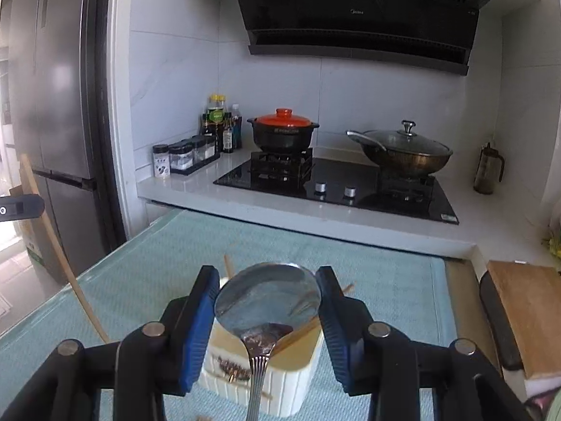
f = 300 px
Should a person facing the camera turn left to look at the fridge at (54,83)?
no
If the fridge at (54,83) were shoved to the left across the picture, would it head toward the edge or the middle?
the edge
